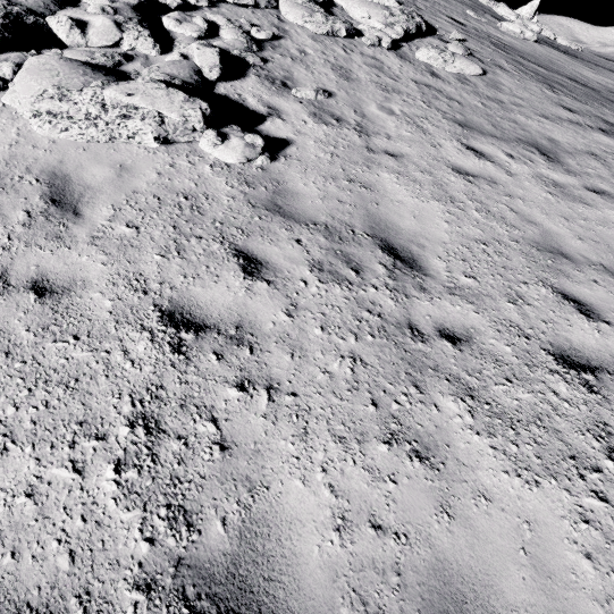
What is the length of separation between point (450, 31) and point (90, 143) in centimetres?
1468

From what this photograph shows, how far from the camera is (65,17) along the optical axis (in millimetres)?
6666

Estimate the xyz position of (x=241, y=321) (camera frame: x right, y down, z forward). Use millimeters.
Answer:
(-650, 154, 3560)

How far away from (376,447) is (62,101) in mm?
6217

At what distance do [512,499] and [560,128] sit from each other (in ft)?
32.9

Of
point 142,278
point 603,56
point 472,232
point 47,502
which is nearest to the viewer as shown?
point 47,502

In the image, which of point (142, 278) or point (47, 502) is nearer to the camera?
point (47, 502)

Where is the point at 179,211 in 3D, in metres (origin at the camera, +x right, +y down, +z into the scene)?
(-1.57, -1.16, 4.50)

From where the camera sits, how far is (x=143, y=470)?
102 inches

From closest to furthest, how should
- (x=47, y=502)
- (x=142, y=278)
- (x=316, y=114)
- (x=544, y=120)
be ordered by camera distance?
(x=47, y=502)
(x=142, y=278)
(x=316, y=114)
(x=544, y=120)

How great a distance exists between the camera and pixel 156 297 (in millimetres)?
3588

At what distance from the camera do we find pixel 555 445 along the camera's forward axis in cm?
324

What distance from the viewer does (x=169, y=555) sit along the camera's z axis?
2.31m

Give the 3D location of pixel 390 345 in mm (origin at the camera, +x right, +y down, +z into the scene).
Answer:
(861, 407, 3732)

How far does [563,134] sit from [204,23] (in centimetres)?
882

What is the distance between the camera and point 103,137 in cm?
516

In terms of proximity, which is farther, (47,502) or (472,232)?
(472,232)

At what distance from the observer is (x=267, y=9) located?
1014 centimetres

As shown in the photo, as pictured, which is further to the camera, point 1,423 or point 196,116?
point 196,116

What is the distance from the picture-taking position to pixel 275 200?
5067mm

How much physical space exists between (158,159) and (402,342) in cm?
417

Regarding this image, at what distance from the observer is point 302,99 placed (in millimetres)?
7404

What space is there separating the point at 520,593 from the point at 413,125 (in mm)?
7805
